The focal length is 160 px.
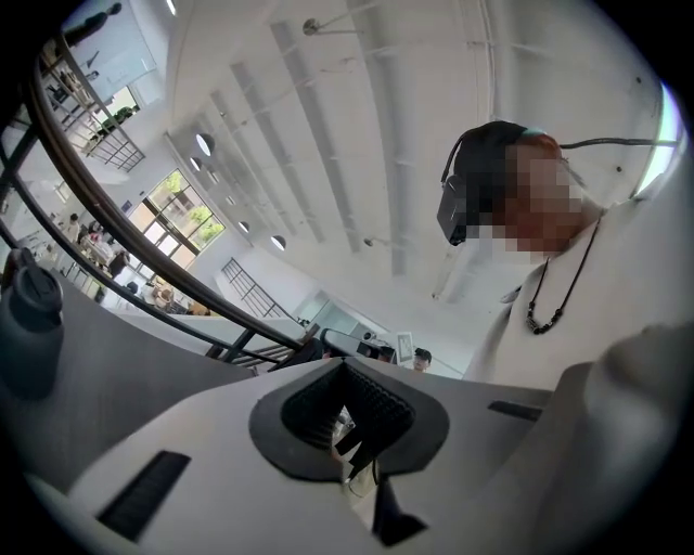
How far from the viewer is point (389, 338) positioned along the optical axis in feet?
0.993

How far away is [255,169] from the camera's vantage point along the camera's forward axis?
11.659 ft

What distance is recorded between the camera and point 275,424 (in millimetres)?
52

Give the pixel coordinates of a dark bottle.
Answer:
[29, 325]

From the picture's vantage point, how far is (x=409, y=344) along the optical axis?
0.314 m

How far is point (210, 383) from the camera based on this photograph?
47.1cm

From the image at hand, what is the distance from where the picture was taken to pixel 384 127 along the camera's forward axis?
5.673 feet

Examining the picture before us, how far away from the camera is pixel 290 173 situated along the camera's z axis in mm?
3246
